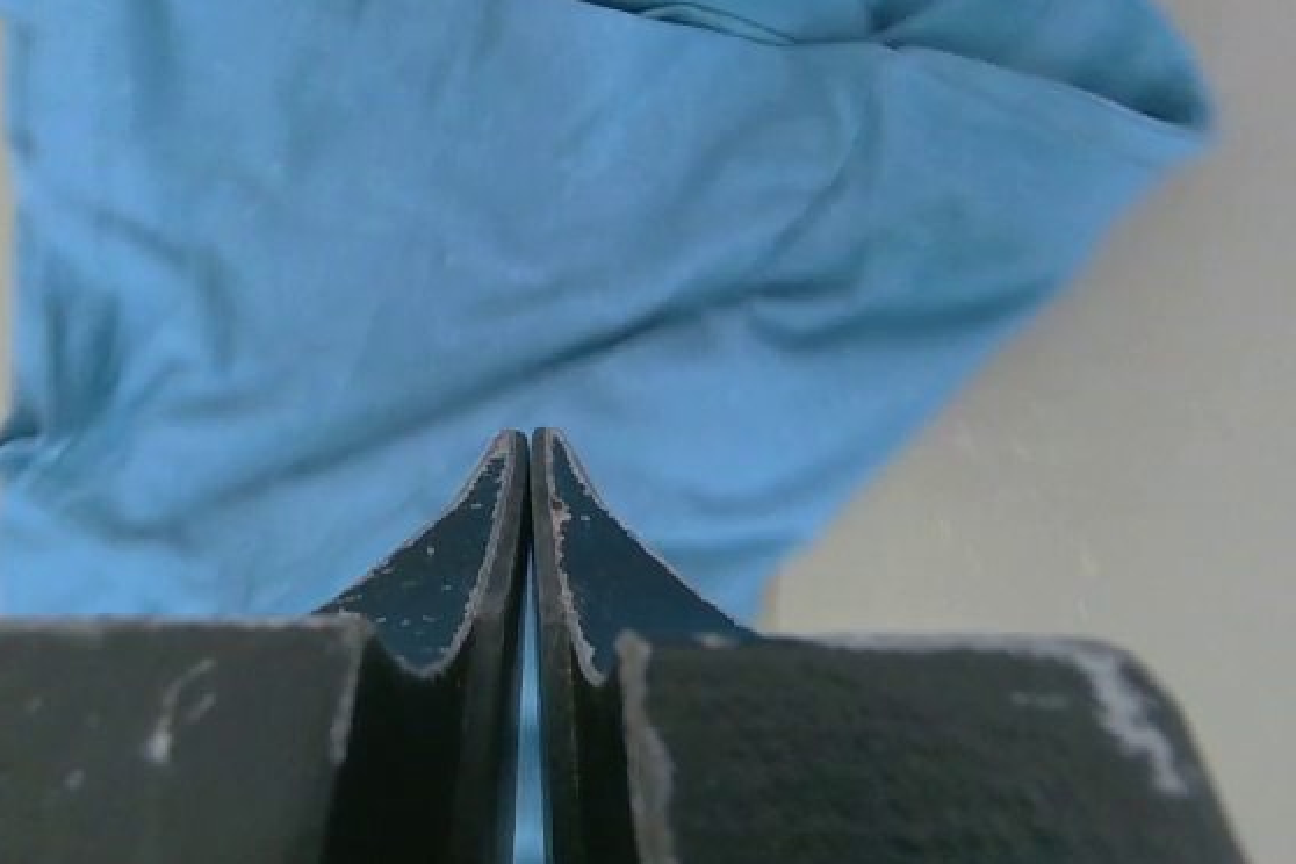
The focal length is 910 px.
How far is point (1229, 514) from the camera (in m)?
0.217
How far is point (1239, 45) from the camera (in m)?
0.201
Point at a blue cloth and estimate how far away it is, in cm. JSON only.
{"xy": [426, 140], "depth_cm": 22.2}
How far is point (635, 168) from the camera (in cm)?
21.7
